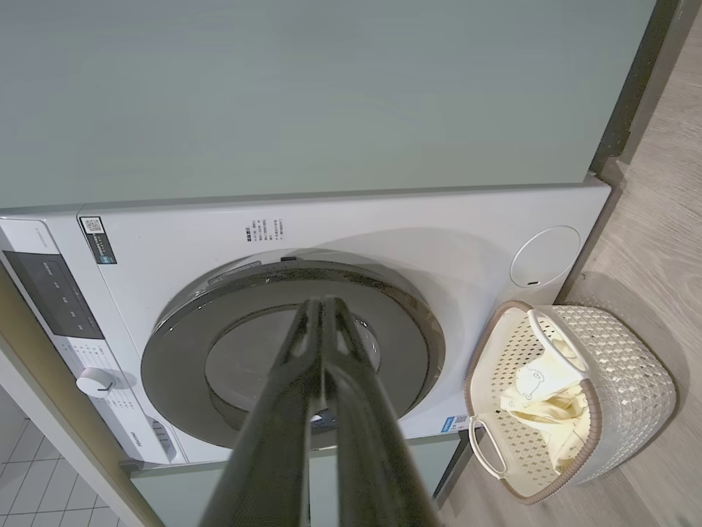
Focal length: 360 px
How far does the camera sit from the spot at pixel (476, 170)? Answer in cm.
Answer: 44.9 cm
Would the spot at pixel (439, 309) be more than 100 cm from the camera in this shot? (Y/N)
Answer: N
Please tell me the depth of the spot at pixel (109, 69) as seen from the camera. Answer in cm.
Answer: 30.6 cm
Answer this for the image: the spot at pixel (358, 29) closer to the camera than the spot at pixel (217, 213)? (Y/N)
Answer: Y
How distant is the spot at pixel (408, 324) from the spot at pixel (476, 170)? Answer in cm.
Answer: 22.9 cm
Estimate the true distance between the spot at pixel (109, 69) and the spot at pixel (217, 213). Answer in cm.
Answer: 17.1 cm
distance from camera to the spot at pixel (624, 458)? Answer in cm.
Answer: 50.2 cm
